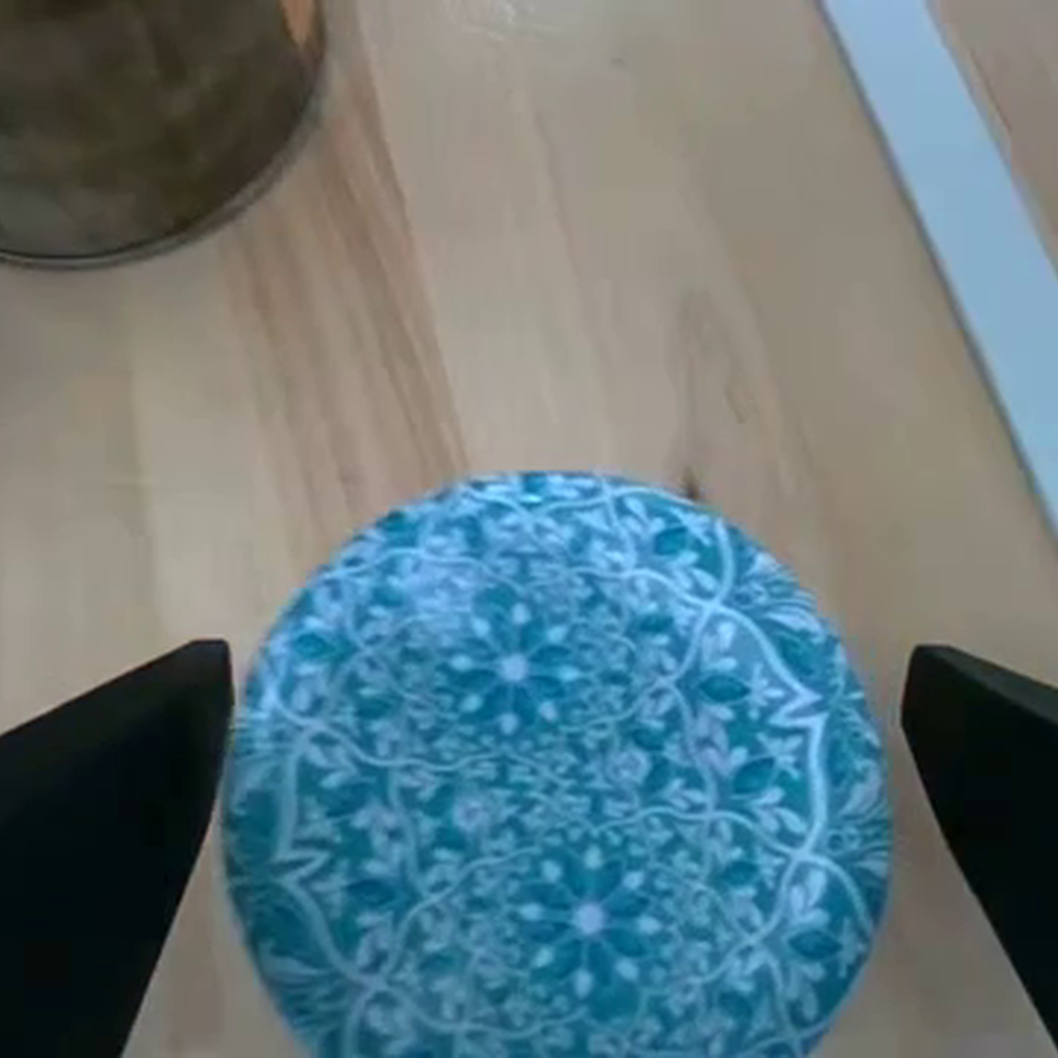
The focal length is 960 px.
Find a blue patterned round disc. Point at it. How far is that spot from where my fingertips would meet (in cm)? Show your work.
Where the fingertips would meet: at (582, 688), depth: about 10.9 cm
Blue patterned round disc: at (562, 833), depth: about 8.0 cm
Ahead = object depth - fingertip depth = 8.0 - 10.9 = -2.9 cm
Right of the fingertips: about -0.4 cm
Down from the fingertips: about 0.7 cm
Total distance = sqrt(ahead^2 + right^2 + down^2) = sqrt((-2.9)^2 + (-0.4)^2 + 0.7^2) = 3.0 cm
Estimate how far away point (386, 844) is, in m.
0.08
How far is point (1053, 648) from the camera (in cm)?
12.1
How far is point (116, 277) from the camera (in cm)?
14.5
